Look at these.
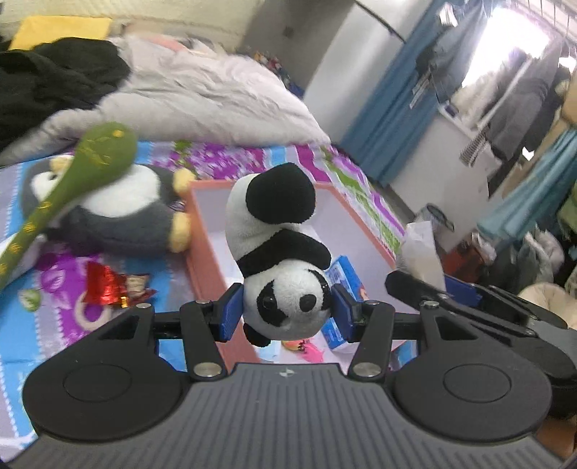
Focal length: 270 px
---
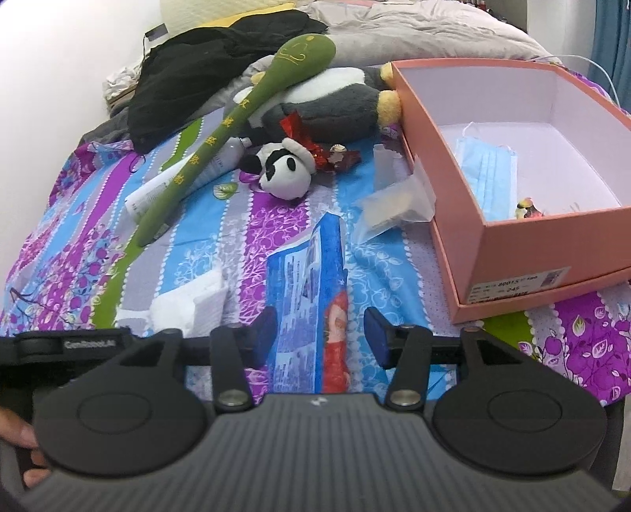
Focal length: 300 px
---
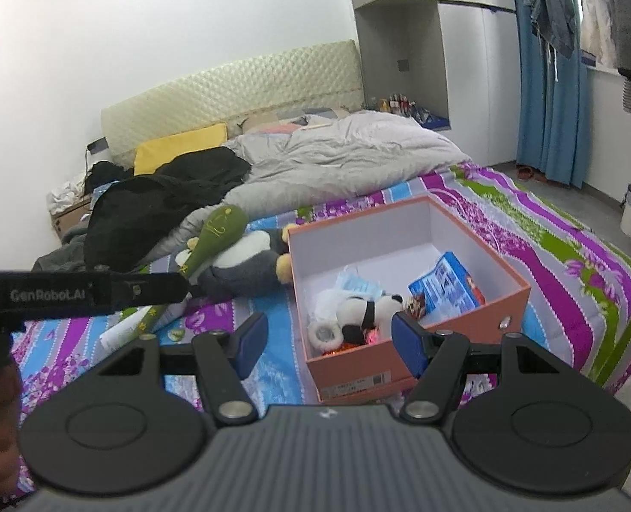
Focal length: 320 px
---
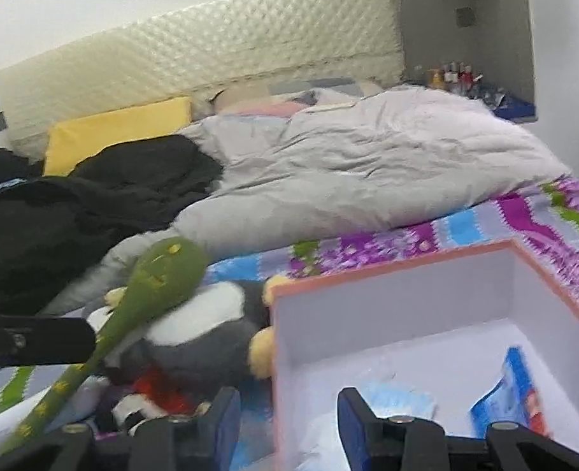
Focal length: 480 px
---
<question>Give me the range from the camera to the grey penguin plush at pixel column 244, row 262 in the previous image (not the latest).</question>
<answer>That's 0.602 m.</answer>
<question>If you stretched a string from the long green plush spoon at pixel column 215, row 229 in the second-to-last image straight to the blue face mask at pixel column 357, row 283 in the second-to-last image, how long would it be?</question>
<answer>Approximately 0.304 m.</answer>
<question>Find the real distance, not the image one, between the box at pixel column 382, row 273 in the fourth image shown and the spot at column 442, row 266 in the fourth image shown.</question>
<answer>0.075 m</answer>
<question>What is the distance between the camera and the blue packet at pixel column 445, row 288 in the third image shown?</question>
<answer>It's roughly 0.476 m from the lens.</answer>
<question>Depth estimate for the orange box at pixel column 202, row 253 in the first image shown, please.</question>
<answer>0.341 m or so.</answer>
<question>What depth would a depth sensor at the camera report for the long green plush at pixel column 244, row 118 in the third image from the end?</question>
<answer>Close to 0.398 m.</answer>
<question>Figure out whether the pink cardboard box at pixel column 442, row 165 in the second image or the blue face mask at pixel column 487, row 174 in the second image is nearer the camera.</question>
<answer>It's the pink cardboard box.</answer>
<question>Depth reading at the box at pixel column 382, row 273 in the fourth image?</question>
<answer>Around 0.545 m.</answer>
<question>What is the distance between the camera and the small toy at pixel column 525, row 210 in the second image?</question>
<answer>About 0.250 m.</answer>
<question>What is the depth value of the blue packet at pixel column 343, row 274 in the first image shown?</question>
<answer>The depth is 0.435 m.</answer>
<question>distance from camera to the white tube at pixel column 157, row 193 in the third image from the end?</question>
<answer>That's 0.406 m.</answer>
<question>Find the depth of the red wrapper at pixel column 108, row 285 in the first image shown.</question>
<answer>I'd say 0.307 m.</answer>
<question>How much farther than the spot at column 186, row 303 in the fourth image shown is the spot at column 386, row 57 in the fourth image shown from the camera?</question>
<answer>The spot at column 386, row 57 in the fourth image shown is farther by 1.424 m.</answer>
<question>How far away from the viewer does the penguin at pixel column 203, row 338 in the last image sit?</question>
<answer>About 0.518 m.</answer>
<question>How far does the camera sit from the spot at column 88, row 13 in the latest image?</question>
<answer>That's 1.838 m.</answer>
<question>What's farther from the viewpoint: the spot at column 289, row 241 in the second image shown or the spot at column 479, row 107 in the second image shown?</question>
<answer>The spot at column 479, row 107 in the second image shown, I'd say.</answer>
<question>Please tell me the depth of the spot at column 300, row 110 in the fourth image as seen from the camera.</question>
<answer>Looks like 1.397 m.</answer>
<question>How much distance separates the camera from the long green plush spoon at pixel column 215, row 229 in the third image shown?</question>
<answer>About 0.634 m.</answer>
